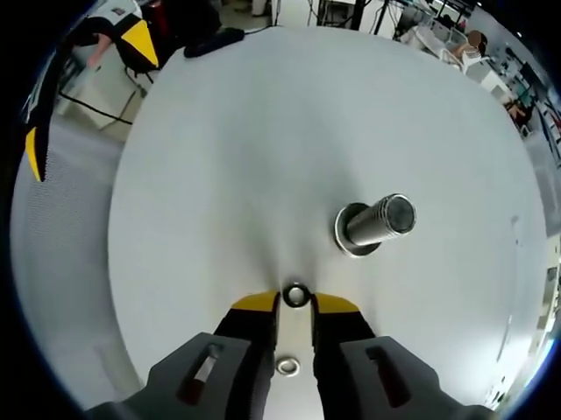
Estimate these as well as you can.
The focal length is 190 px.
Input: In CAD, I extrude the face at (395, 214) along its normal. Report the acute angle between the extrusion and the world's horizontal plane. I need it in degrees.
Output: 90
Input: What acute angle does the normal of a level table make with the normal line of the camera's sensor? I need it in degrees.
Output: 14
